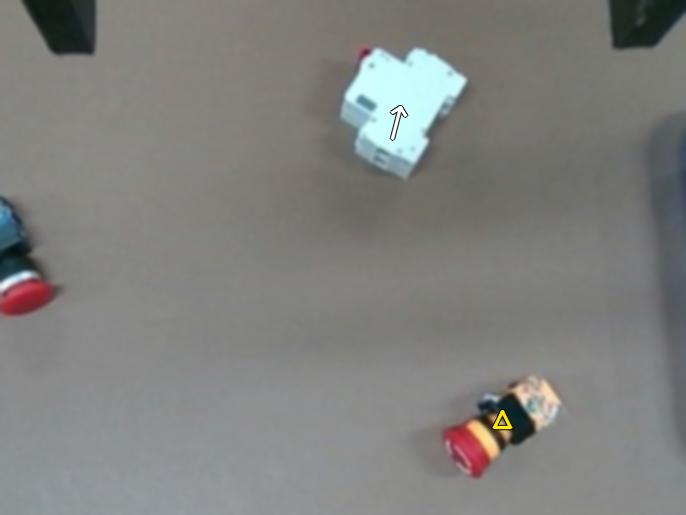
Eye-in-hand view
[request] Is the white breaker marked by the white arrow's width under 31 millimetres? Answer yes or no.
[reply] No.
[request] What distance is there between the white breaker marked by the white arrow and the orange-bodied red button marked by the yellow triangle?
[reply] 222 millimetres.
